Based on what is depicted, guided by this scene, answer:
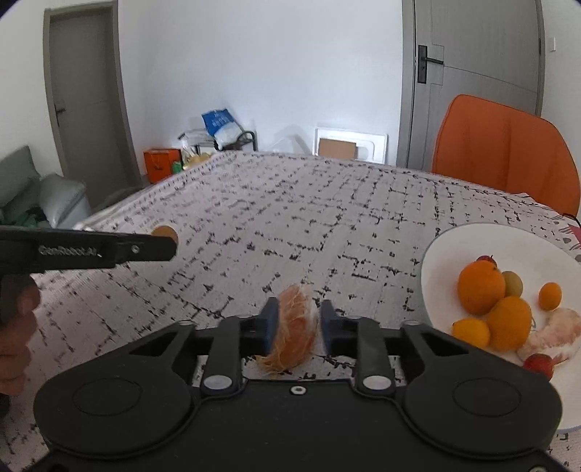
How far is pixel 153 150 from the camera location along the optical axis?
2.264 metres

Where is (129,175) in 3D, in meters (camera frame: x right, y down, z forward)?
(-1.726, -0.658, 2.328)

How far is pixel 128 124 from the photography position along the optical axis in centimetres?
207.6

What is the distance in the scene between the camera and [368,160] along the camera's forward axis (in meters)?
1.598

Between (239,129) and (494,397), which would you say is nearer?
(494,397)

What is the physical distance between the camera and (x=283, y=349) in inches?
4.74

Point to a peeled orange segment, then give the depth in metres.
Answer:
(294, 330), 0.123 metres

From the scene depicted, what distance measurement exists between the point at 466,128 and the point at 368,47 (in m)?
1.111

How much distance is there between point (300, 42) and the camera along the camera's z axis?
1.370 meters

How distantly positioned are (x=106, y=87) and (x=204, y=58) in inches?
42.50

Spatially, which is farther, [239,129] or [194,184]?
[239,129]

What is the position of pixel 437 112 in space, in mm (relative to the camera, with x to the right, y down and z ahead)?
(791, -732, 1279)

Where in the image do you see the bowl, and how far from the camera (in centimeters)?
(450,246), 20.0 centimeters

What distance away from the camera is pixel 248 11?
4.366ft

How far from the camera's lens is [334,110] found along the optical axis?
1.551 metres

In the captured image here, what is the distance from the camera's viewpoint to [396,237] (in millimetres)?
261

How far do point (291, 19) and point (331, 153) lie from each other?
0.950m

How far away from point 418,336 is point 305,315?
0.061 meters

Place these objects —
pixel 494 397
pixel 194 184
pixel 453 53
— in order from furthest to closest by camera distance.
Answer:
pixel 453 53
pixel 194 184
pixel 494 397
